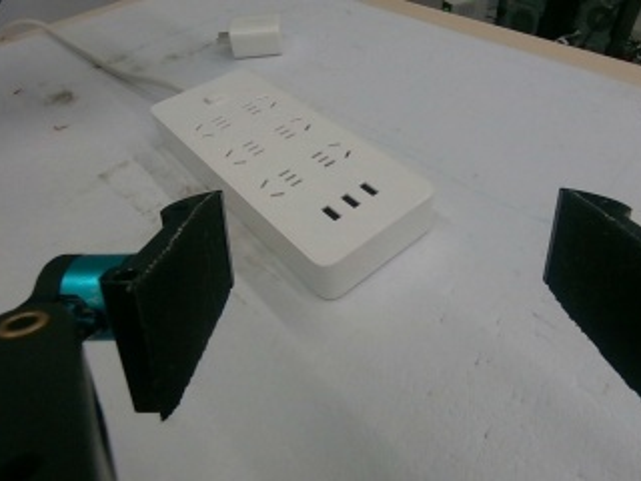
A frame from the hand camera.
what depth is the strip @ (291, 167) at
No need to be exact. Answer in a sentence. The camera is 27 centimeters from the strip @ (291, 167).
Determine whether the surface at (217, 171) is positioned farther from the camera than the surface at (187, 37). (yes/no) no
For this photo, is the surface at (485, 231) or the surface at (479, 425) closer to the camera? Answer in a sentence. The surface at (479, 425) is closer to the camera.
